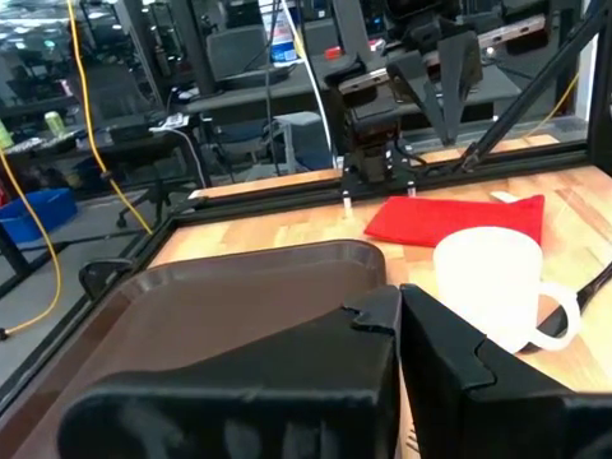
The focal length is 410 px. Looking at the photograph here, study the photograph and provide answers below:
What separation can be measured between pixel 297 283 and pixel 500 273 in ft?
0.868

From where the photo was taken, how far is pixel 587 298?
14.85 inches

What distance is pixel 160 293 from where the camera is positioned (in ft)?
1.854

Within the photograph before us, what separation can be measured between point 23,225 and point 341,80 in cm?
335.2

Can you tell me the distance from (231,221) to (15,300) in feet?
7.939

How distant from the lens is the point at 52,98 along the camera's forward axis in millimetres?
3480

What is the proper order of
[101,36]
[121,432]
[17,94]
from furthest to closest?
[17,94], [101,36], [121,432]

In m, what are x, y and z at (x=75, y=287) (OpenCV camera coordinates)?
(-1.324, 0.337, 2.518)

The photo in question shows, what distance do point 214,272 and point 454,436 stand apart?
53.4cm

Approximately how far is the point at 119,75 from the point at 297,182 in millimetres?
2881

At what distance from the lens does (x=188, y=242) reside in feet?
2.285

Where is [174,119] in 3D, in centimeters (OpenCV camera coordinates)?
(-61.4, -51.8, 201.1)

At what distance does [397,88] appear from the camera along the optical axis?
34.8cm

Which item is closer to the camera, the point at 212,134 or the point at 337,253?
the point at 337,253

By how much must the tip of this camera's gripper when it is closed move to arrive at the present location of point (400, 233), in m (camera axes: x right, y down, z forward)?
(0.109, -0.014, 0.448)

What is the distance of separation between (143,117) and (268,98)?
125.6 centimetres

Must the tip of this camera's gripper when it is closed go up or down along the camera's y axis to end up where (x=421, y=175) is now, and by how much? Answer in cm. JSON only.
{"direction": "up", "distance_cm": 11.1}

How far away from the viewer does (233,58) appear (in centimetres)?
285.8

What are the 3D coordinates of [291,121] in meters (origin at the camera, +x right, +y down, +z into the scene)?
(-0.062, -0.491, 1.904)

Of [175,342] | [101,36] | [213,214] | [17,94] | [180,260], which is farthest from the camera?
[17,94]

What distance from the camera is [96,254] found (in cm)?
285.5

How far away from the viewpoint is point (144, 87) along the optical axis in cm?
328.6

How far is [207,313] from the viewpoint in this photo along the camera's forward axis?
50.7 cm

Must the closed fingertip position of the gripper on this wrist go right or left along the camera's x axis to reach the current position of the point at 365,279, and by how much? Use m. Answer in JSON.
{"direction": "right", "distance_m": 0.050}

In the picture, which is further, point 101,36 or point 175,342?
point 101,36

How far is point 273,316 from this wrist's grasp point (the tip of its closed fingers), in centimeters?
37.6

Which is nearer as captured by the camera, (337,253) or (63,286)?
(337,253)
